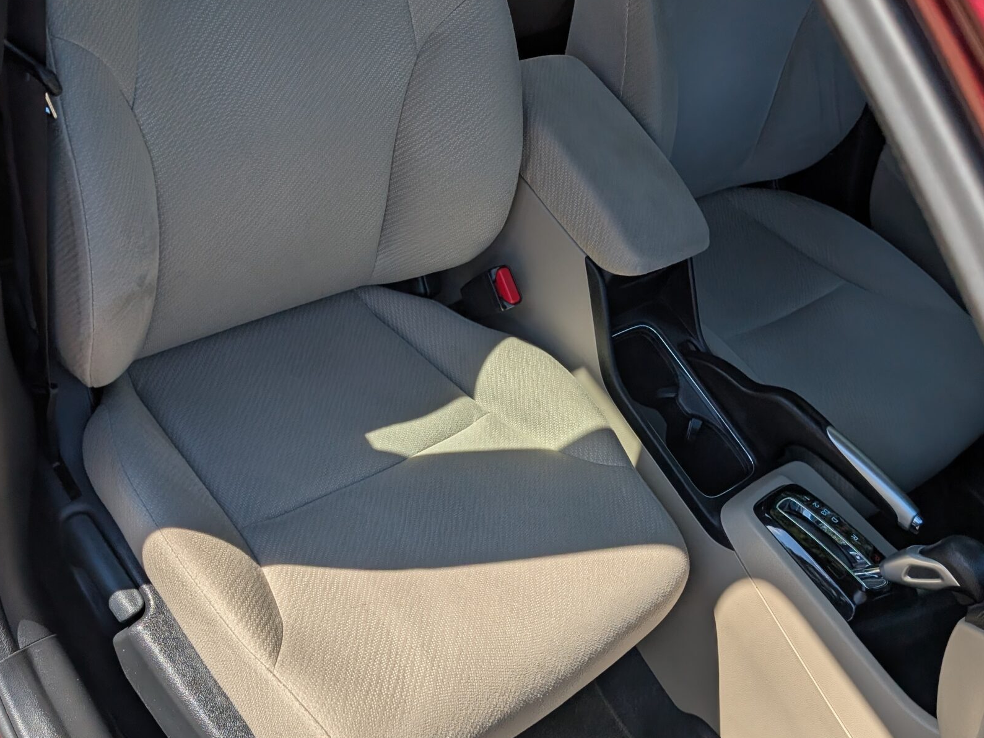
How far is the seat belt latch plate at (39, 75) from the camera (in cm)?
82.3
